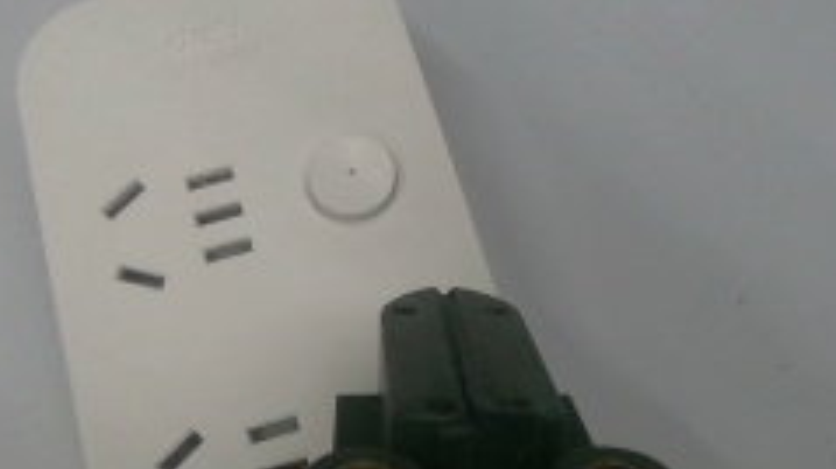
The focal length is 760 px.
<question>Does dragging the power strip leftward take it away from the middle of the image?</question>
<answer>Yes.</answer>
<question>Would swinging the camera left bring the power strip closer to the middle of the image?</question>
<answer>Yes.</answer>
